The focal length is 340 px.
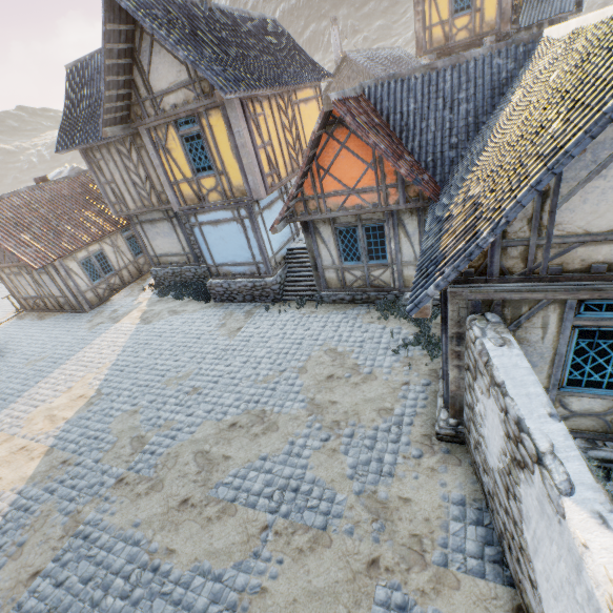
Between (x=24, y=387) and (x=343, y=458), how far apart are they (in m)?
12.6

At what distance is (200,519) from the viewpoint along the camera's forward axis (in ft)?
21.6

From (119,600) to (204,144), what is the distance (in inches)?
466

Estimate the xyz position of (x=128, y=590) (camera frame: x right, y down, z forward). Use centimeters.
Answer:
(-313, 500, 580)

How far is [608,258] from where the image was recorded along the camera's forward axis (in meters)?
4.48

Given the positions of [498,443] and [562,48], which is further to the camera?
[562,48]

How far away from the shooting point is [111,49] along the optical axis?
9669 mm

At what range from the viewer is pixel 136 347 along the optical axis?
13.1 meters

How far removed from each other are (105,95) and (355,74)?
78.5 feet

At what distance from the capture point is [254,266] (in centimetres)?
1325

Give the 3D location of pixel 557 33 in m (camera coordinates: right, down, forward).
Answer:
(5.09, -5.53, 6.98)

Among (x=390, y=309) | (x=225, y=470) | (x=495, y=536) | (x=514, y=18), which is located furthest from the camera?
(x=514, y=18)

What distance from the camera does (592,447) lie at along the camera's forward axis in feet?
18.8

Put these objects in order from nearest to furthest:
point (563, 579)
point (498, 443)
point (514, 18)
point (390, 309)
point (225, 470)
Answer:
point (563, 579) < point (498, 443) < point (225, 470) < point (390, 309) < point (514, 18)

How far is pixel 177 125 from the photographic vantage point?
11206 mm

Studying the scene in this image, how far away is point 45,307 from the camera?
60.8ft

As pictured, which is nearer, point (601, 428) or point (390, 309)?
point (601, 428)

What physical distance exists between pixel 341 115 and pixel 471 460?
25.7 ft

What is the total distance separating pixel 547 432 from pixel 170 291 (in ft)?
54.6

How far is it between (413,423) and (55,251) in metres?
17.5

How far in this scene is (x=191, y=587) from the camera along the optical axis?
5.62 meters

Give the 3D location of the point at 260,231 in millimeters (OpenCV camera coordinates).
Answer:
(-1699, -2725, 12392)
